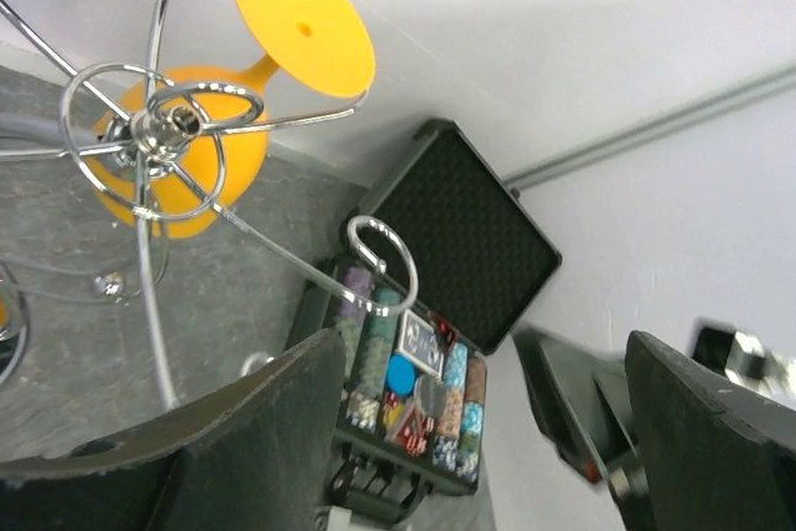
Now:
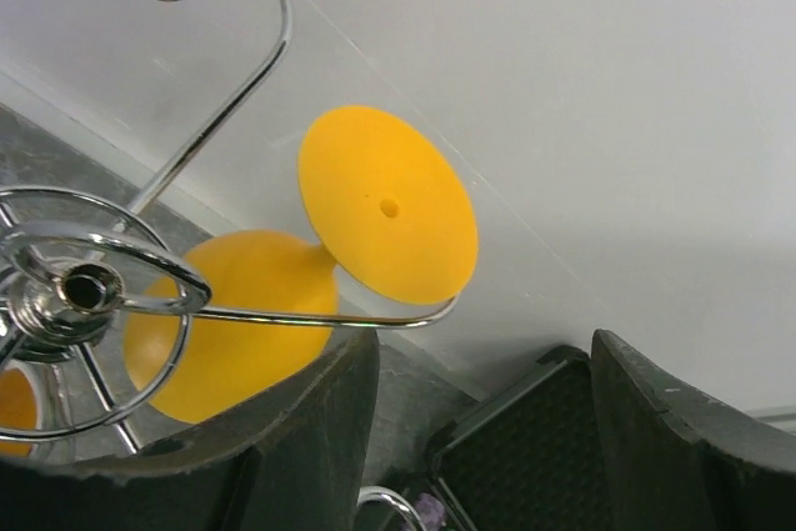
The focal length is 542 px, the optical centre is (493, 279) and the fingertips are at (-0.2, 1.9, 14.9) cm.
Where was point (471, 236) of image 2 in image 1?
[364, 40]
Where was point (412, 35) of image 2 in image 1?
out of view
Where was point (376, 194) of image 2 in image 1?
[292, 19]
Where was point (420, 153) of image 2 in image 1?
out of view
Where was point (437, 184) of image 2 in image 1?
[328, 0]
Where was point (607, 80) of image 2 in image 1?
out of view
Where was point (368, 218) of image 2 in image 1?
[293, 38]
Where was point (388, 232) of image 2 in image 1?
[309, 46]
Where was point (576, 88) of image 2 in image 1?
out of view
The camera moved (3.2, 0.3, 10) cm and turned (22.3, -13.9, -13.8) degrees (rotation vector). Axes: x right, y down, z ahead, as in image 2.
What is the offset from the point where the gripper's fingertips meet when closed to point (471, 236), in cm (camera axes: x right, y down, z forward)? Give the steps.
Match in image 1: (364, 40)
Lens distortion: small
Without the rotation = (364, 40) rotated by (-22.3, 13.9, 13.8) degrees = (534, 260)
Shift in x = 534 − 471 = 63 px
Pixels from centre = 534 − 493 = 41 px
Depth = (focal length × move right − pixels from centre × move ahead) ÷ shift = (542 × 3.2 − 41 × 10) ÷ 63 = (1734.4 − 410) ÷ 63 = 1324.4 ÷ 63 = 21.0 cm
Right of the camera = (x − centre x) × depth ÷ focal length = (471 − 493) × 21.0 ÷ 542 = -0.9 cm
Down from the camera = (y − centre y) × depth ÷ focal length = (236 − 279) × 21.0 ÷ 542 = -1.7 cm
From the fingertips = (right, down, depth) − fingertips = (-0.9, -1.7, 21.0) − (-0.2, 1.9, 14.9) = (-0.7, -3.6, 6.1) cm
Would closing now pinch that exact spot? no
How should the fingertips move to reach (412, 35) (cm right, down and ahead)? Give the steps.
Match in image 1: out of view, so can't triangulate
Depth by eye ≈ 34.5 cm
Right of the camera = (x − centre x) × depth ÷ focal length = (412 − 493) × 34.5 ÷ 542 = -5.2 cm
Down from the camera = (y − centre y) × depth ÷ focal length = (35 − 279) × 34.5 ÷ 542 = -15.5 cm
From the fingertips = (right, down, depth) − fingertips = (-5.2, -15.5, 34.5) − (-0.2, 1.9, 14.9) = (-5.0, -17.4, 19.6) cm
Would closing now pinch that exact spot? no
